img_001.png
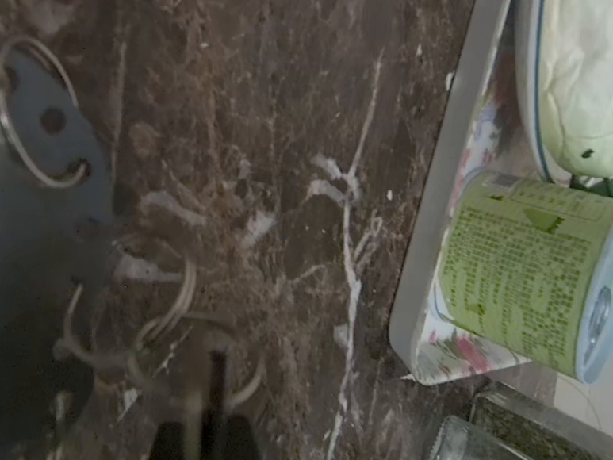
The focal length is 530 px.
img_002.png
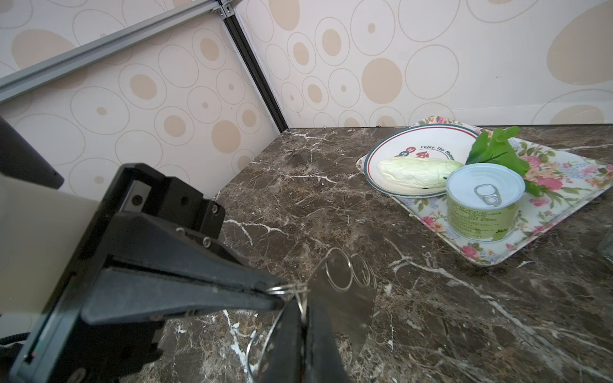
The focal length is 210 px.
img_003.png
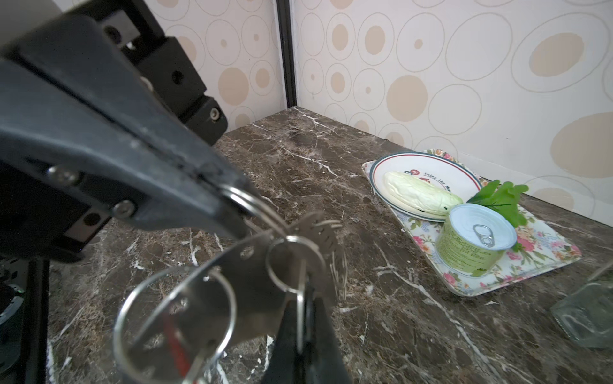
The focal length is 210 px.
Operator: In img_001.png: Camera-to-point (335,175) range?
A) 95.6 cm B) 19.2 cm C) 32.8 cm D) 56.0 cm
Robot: B) 19.2 cm
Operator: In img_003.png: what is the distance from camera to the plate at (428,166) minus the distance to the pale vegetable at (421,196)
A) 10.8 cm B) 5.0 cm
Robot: A) 10.8 cm
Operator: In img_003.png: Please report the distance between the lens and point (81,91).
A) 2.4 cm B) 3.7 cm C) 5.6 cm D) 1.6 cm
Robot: C) 5.6 cm
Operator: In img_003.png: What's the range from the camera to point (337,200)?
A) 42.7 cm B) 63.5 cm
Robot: A) 42.7 cm
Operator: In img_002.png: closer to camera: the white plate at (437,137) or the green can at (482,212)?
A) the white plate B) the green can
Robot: B) the green can
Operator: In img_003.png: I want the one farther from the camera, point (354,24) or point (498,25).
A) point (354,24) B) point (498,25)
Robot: A) point (354,24)
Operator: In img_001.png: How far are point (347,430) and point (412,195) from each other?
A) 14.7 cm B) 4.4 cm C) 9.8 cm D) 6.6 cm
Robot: C) 9.8 cm
